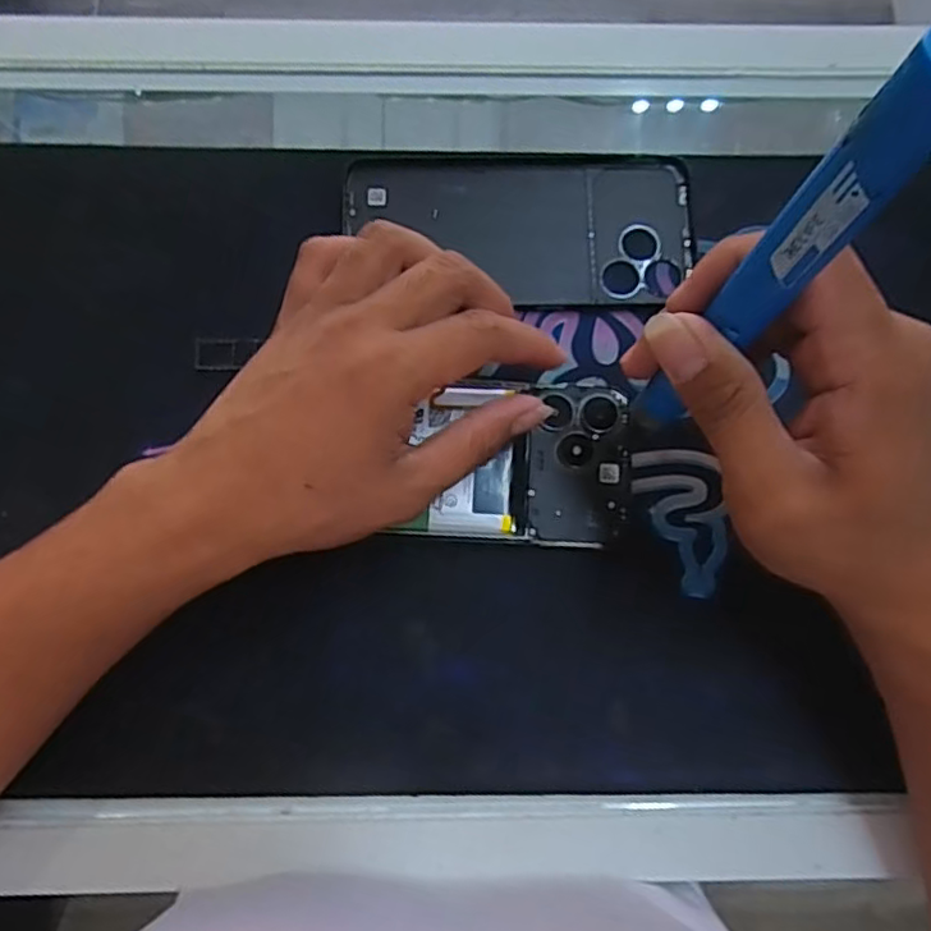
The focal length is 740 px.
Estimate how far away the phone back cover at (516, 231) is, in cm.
35.0
